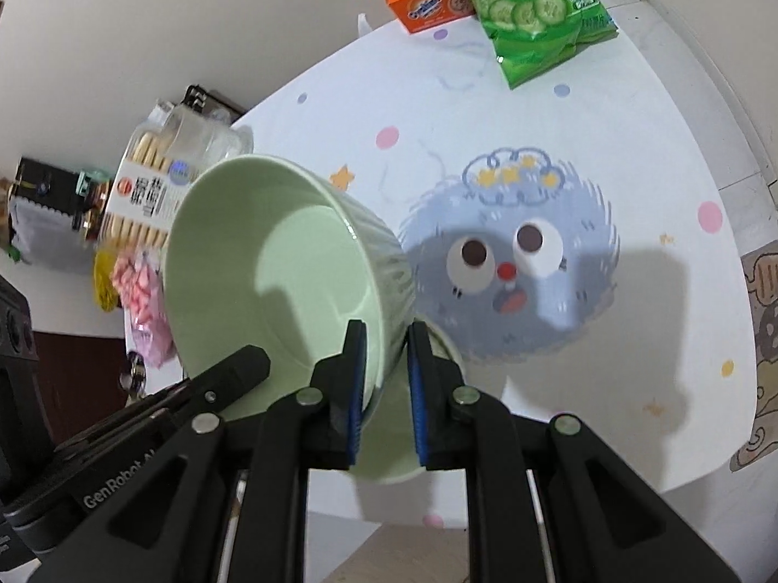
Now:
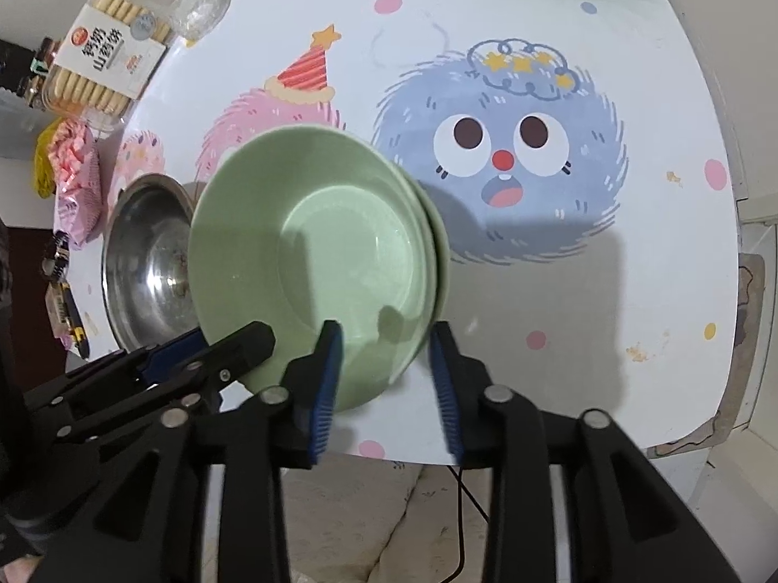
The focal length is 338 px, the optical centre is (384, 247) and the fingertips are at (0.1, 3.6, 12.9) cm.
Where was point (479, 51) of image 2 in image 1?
[471, 171]
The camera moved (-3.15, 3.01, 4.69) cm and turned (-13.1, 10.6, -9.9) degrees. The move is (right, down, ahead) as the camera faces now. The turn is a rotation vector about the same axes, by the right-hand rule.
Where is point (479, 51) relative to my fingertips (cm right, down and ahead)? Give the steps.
Match in image 1: (471, 171)
Lens distortion: too large to triangulate
Depth by eye ≈ 21.1 cm
Right of the camera ≈ 7.0 cm
Down from the camera ≈ -14.4 cm
Offset = (right, down, depth) - fingertips = (7.0, -14.4, 21.1) - (0.1, 3.6, 12.9) = (6.9, -18.0, 8.2) cm
Between the fingers? no
